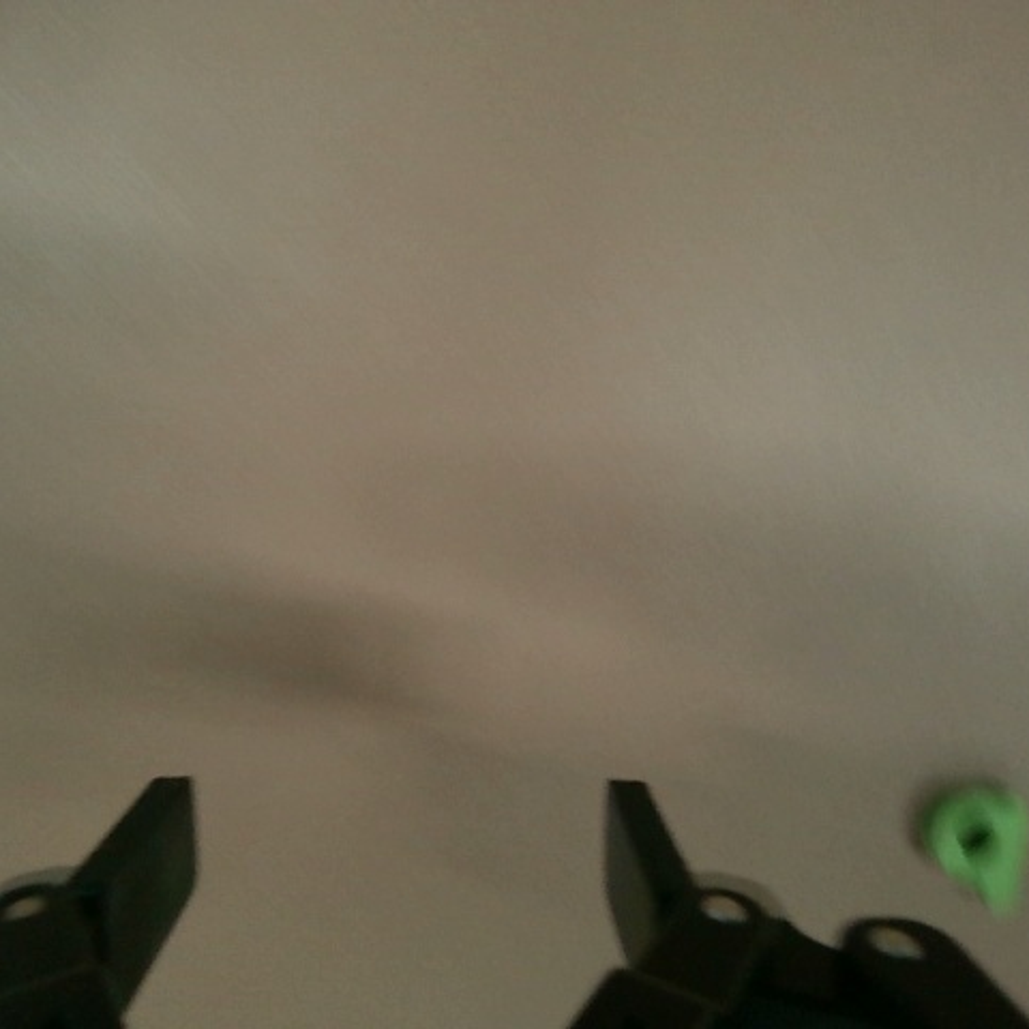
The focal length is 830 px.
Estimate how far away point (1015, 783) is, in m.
0.230
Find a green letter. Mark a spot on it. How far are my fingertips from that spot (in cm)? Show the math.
Where the fingertips would meet: at (398, 837), depth ≈ 16.4 cm
Green letter: at (980, 834), depth ≈ 23.0 cm
Forward = object depth − fingertip depth = 23.0 − 16.4 = 6.6 cm
Right of the fingertips ≈ 15.9 cm
Down from the fingertips ≈ 2.5 cm
Straight-line distance = √(forward² + right² + down²) = √(6.6² + 15.9² + 2.5²) = 17.4 cm
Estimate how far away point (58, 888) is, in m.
0.114
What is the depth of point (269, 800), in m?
0.223
